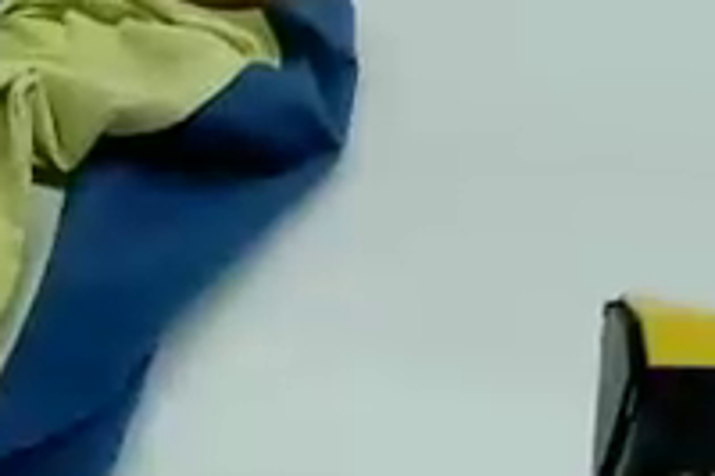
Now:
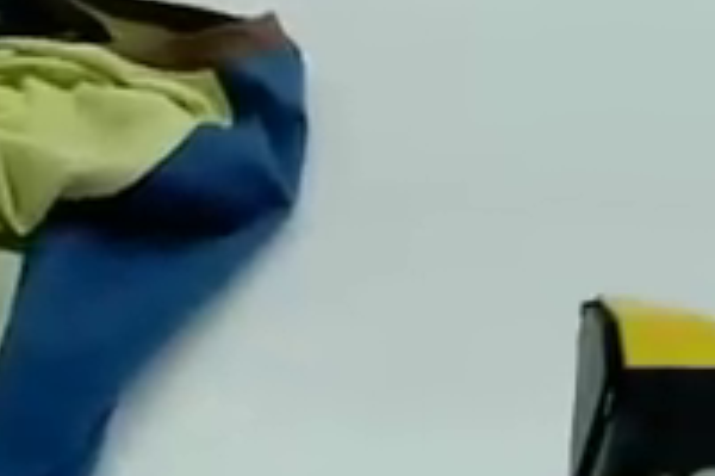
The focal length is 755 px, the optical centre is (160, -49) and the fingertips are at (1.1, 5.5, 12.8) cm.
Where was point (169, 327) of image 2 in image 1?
[214, 268]
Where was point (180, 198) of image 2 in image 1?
[227, 137]
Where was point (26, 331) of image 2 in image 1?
[67, 269]
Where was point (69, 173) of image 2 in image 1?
[114, 108]
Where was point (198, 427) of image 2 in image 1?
[242, 371]
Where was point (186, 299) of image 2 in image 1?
[232, 240]
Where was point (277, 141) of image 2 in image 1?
[326, 84]
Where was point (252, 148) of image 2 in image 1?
[300, 90]
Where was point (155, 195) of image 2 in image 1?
[201, 133]
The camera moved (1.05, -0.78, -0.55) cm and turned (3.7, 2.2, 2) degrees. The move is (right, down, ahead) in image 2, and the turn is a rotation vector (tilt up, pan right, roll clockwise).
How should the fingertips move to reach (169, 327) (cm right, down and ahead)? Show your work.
In image 1: (214, 268)
Lens distortion: too large to triangulate
Depth by eye ≈ 25.2 cm
Right of the camera ≈ 0.4 cm
Down from the camera ≈ 13.7 cm
From the fingertips = (right, down, depth) − fingertips = (0.4, 13.7, 25.2) − (1.1, 5.5, 12.8) = (-0.7, 8.2, 12.4) cm
Would the fingertips close on that exact spot? no
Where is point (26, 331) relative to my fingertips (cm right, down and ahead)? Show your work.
In image 1: (67, 269)
Lens distortion: too large to triangulate
Depth by eye ≈ 24.4 cm
Right of the camera ≈ -4.8 cm
Down from the camera ≈ 13.6 cm
From the fingertips = (right, down, depth) − fingertips = (-4.8, 13.6, 24.4) − (1.1, 5.5, 12.8) = (-5.9, 8.1, 11.6) cm
Would the fingertips close on that exact spot? no
